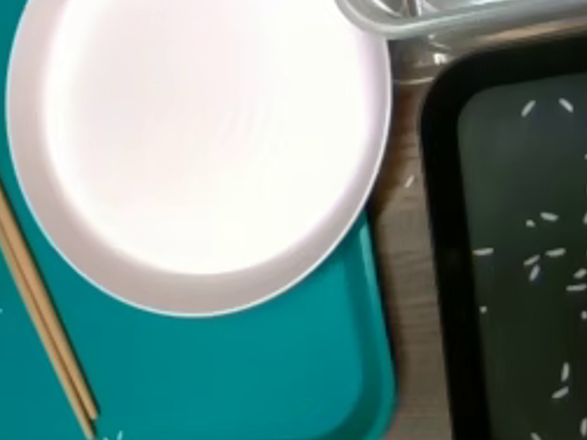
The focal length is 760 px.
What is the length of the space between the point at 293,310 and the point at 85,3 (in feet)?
0.575

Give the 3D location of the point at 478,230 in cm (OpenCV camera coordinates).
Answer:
(7.0, 0.4, 32.1)

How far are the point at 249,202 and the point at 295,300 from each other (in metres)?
0.048

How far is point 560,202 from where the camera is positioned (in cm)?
31.3

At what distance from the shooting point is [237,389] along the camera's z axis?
0.356 metres

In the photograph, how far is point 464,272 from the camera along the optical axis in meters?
0.322

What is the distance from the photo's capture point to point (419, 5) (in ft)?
1.042

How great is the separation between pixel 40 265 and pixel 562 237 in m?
0.239

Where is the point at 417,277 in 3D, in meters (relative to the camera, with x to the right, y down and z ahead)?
(0.049, 0.024, 0.330)

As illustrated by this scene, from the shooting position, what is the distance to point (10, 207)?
0.379m

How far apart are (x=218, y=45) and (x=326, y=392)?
0.529 ft

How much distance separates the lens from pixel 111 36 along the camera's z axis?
1.166ft

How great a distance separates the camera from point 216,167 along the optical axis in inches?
13.62

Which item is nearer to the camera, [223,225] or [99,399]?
[223,225]

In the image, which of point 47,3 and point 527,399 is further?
point 47,3

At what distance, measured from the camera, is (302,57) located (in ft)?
1.088

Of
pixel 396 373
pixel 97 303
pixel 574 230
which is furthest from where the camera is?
pixel 97 303

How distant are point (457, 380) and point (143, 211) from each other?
0.155 metres

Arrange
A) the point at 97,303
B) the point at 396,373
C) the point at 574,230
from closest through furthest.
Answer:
the point at 574,230
the point at 396,373
the point at 97,303

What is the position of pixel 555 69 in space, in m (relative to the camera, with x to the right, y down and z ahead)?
(0.095, -0.057, 0.310)

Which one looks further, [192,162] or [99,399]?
[99,399]

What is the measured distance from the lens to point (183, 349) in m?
0.360

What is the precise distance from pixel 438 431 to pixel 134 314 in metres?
0.146
